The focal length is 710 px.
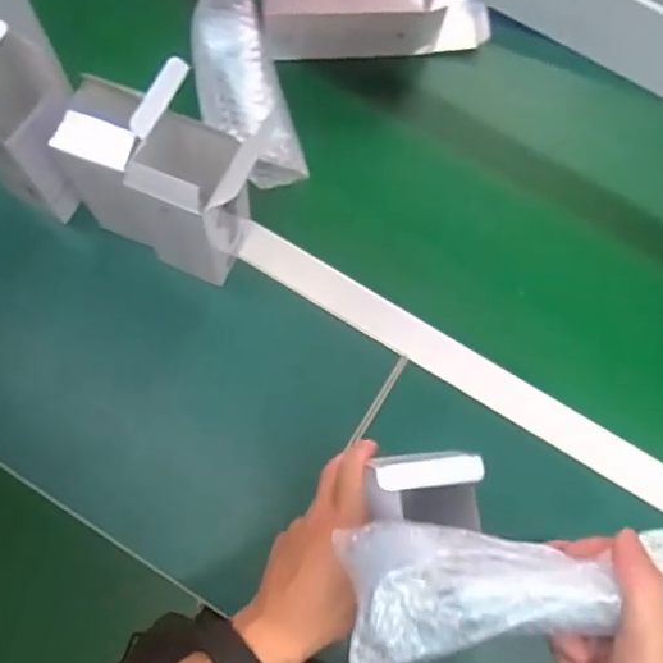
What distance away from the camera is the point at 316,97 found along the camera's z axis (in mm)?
781

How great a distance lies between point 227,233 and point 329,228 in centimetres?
14.8

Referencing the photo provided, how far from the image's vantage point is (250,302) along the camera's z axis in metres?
0.721

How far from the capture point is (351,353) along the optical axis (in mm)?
705

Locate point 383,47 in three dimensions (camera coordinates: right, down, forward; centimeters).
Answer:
(5.4, -30.1, 77.8)

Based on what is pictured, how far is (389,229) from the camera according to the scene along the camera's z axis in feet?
2.528

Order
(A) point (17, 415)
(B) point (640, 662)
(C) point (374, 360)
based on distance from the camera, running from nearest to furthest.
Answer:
(B) point (640, 662)
(C) point (374, 360)
(A) point (17, 415)

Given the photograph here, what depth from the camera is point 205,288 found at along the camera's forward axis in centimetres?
72.3

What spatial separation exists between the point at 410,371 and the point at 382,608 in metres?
0.339

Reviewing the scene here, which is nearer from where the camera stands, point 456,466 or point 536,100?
point 456,466

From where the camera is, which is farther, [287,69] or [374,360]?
[287,69]

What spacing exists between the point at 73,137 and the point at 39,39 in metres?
0.097

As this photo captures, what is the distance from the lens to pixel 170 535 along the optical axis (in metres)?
0.777

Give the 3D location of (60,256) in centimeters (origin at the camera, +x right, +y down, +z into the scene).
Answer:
(-30.4, -8.4, 78.9)

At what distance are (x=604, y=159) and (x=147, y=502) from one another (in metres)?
0.644

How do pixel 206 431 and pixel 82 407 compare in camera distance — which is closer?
pixel 206 431

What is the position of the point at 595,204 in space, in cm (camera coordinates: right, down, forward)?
(25.6, -12.3, 71.6)

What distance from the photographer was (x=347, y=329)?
2.320 ft

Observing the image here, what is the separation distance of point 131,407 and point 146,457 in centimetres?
6.0

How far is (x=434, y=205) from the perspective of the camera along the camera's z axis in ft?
2.500

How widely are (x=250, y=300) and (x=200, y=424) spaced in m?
0.147

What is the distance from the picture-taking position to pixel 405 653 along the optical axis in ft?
1.241

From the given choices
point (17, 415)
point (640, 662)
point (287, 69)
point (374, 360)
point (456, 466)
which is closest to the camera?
point (640, 662)
